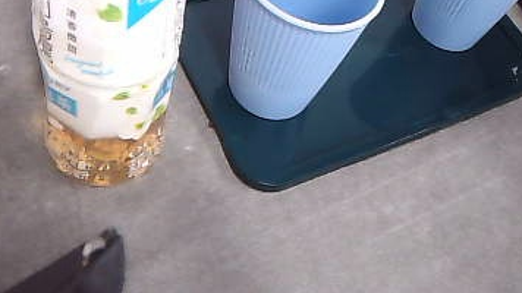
Q: How far forward along the gripper's pointing direction does the tray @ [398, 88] sit relative to the gripper's fingertips? Tell me briefly.
A: 33.8 centimetres or so.
Q: Tell me whether the tray is left or right of the end effector. Tell me briefly.
A: The tray? right.
